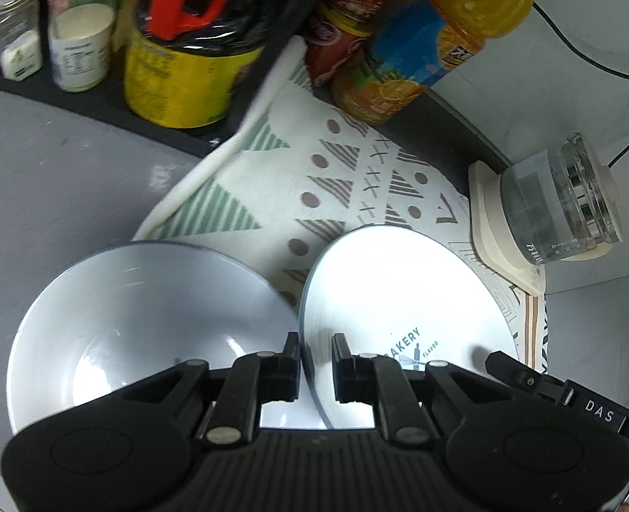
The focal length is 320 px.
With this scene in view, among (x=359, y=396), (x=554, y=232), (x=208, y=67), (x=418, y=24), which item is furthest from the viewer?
(x=554, y=232)

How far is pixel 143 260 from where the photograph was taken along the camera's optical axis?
0.171 metres

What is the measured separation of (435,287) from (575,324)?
102.6cm

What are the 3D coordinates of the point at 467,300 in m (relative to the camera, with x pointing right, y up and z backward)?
(0.111, -0.032, -0.213)

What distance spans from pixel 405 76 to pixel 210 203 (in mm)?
215

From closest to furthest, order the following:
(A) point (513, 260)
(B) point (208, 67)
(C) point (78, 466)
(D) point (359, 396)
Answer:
(C) point (78, 466) → (D) point (359, 396) → (B) point (208, 67) → (A) point (513, 260)

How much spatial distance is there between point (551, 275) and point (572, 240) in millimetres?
655

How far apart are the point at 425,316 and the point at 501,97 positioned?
1.118 feet

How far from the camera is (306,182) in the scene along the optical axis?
0.946 ft

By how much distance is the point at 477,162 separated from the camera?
424 millimetres

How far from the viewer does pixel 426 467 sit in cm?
4.8

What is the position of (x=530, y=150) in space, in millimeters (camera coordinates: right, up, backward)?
(345, 172, -412)

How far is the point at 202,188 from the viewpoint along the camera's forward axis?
237 mm

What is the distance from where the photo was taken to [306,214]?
280mm

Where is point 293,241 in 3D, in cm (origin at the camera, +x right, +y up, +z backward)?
(-1.7, 1.2, -26.7)

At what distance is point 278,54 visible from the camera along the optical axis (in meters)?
0.147

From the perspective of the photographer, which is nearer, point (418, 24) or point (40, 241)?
point (40, 241)

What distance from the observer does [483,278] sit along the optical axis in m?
0.387

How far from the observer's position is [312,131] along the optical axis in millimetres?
302

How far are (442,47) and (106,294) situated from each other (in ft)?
1.054

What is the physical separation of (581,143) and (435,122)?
0.200 metres

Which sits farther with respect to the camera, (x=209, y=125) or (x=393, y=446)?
(x=209, y=125)
